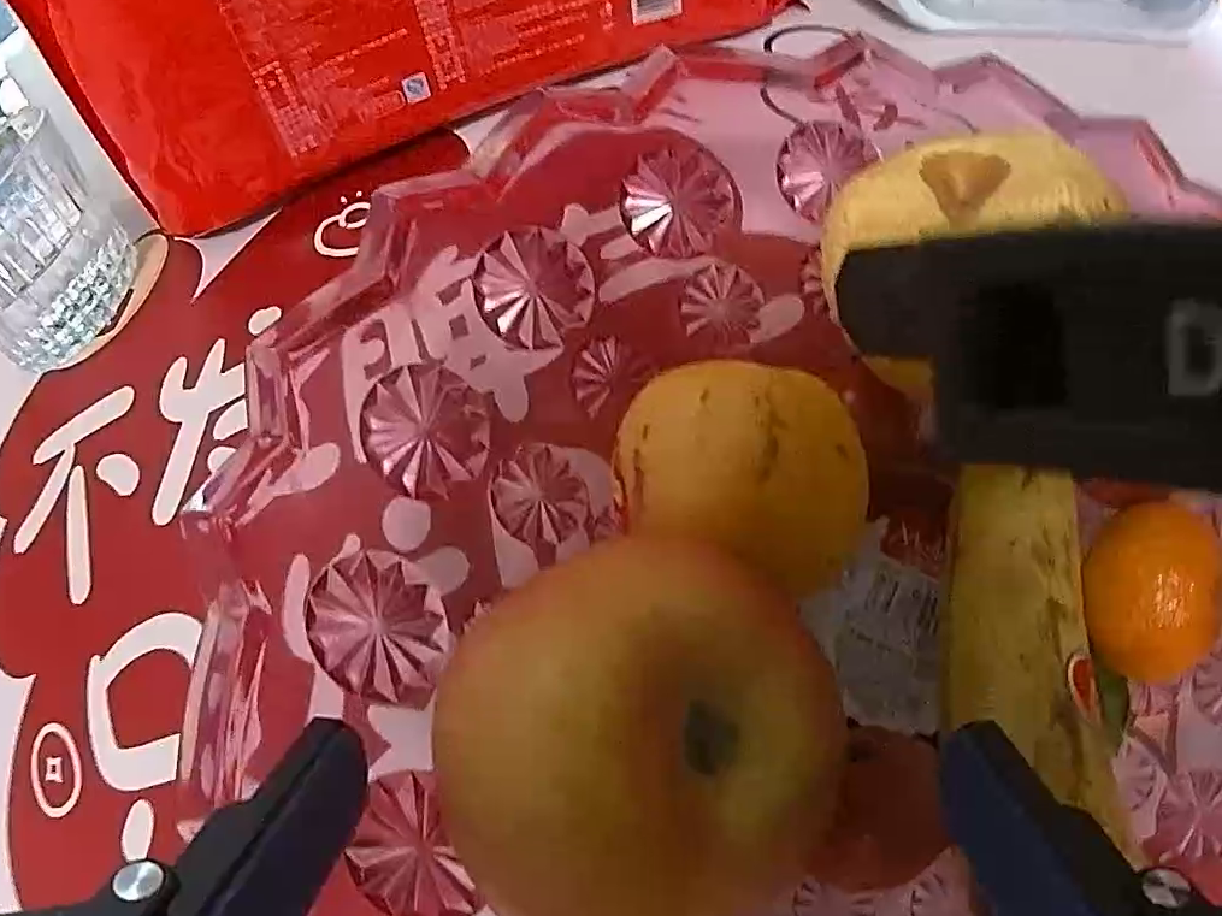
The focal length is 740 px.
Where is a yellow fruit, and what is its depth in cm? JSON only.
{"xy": [748, 470], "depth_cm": 12.8}
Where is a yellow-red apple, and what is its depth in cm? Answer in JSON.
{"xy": [635, 748], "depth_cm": 8.8}
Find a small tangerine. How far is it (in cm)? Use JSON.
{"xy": [1153, 592], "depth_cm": 12.8}
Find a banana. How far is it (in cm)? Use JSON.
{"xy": [1020, 625], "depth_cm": 13.3}
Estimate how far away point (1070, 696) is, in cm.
12.2
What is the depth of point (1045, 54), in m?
0.272
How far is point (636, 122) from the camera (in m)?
0.161
